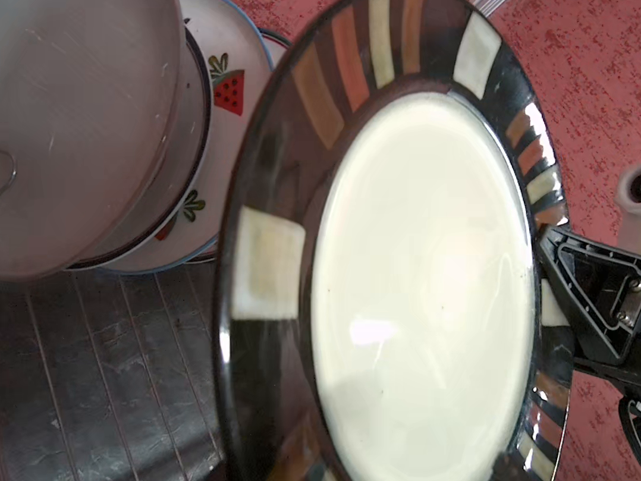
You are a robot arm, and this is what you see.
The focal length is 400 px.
Question: With pixel columns counted from the left edge, is the plain plate at (59, 109)'s column minus the centre column negative or positive?
Answer: negative

Question: Pulling the plain plate at (59, 109) toward the side edge of the photo it's closest to: right or left?
Answer: left

